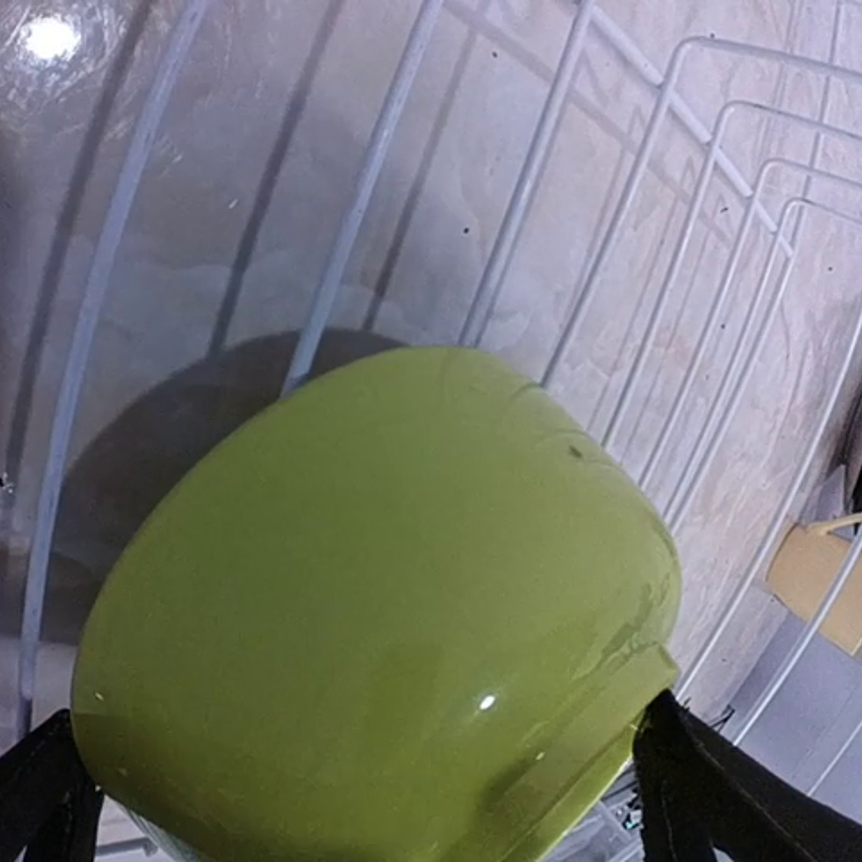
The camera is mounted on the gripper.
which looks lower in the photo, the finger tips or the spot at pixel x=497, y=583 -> The finger tips are lower in the photo.
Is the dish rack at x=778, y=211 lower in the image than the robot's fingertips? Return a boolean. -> False.
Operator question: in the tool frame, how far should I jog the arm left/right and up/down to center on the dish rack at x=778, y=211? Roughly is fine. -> Move the gripper 0.17 m right and 0.08 m up.
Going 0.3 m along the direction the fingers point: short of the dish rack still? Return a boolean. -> false
